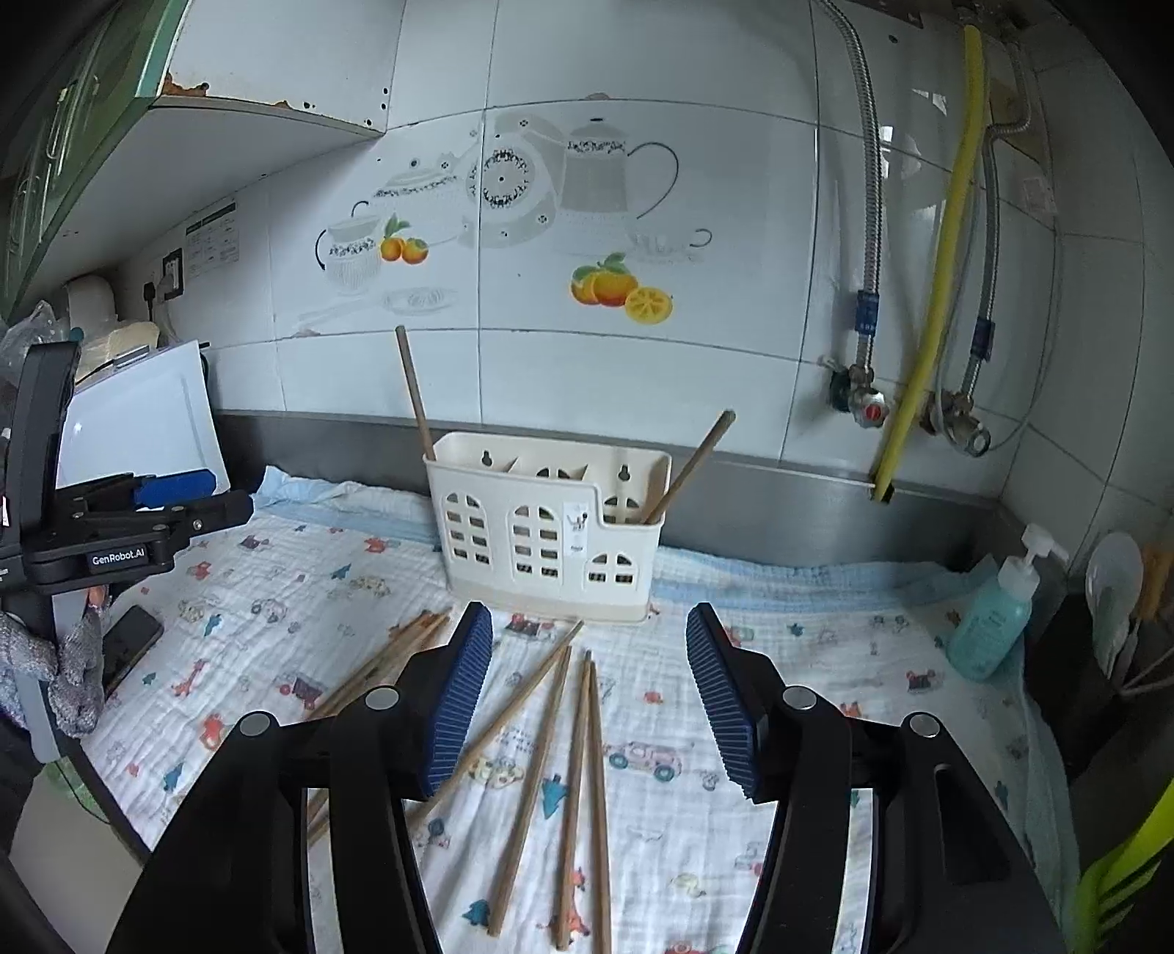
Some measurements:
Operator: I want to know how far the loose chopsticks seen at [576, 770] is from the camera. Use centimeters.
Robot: Roughly 26.0 cm
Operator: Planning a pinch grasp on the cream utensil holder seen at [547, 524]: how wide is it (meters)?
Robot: Roughly 0.187 m
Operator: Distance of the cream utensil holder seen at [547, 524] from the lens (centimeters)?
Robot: Roughly 34.4 cm
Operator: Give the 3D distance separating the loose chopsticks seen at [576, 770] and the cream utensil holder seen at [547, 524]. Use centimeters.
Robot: Roughly 18.2 cm
